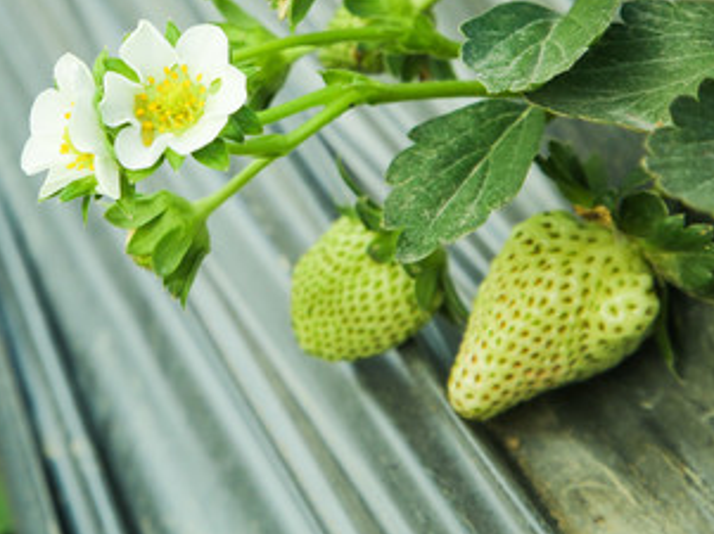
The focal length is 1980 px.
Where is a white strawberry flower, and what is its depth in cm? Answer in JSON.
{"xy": [171, 93], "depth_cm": 29.4}
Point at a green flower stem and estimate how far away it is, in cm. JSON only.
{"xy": [321, 119], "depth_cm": 31.2}
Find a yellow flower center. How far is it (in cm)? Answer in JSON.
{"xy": [169, 103], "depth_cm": 29.3}
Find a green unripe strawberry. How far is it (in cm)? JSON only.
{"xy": [551, 314], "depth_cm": 33.4}
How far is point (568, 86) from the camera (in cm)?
30.3
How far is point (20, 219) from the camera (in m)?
0.497
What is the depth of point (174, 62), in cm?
30.1
